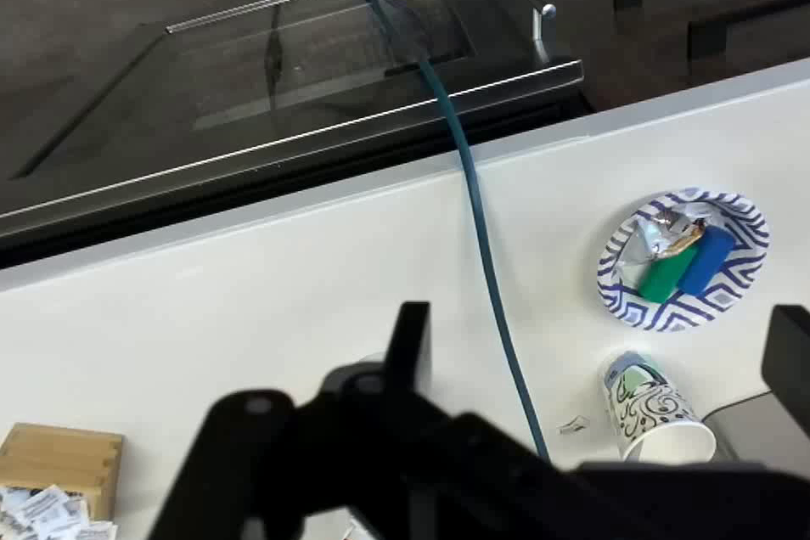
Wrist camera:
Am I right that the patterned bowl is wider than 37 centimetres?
no
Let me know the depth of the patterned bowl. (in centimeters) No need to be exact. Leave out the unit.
58
